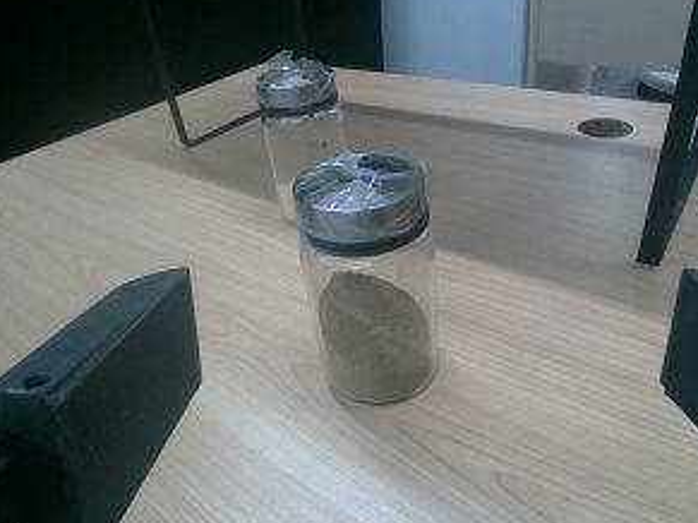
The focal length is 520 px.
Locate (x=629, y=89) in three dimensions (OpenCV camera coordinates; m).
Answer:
(1.168, -0.714, 2.083)

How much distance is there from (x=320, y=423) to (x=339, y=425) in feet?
0.033

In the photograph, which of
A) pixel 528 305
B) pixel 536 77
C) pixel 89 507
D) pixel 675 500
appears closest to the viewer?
pixel 89 507

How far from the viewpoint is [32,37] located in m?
0.967

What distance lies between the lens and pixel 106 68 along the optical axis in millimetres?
1070

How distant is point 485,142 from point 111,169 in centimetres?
42.1

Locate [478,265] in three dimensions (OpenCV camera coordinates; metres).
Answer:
(0.091, 0.003, 0.360)

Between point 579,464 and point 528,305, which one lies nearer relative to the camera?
point 579,464

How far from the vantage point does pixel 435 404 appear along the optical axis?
266mm

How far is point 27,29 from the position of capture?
0.958 meters

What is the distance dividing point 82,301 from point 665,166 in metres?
0.399

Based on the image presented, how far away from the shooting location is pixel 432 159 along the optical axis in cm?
52.1

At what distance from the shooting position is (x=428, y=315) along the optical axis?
0.837ft

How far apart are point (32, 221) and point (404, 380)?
0.432m

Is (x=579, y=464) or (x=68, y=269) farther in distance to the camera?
(x=68, y=269)

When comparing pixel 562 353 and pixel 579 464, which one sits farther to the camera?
pixel 562 353

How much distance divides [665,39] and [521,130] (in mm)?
1242

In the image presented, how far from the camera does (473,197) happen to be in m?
0.442

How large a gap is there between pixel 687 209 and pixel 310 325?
29.7cm

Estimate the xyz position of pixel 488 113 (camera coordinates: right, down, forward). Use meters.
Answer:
(0.166, -0.176, 0.610)

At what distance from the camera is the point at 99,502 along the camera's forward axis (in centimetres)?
6.5

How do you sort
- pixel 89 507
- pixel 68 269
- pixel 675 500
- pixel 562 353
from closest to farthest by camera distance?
pixel 89 507 → pixel 675 500 → pixel 562 353 → pixel 68 269

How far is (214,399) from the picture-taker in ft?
0.962
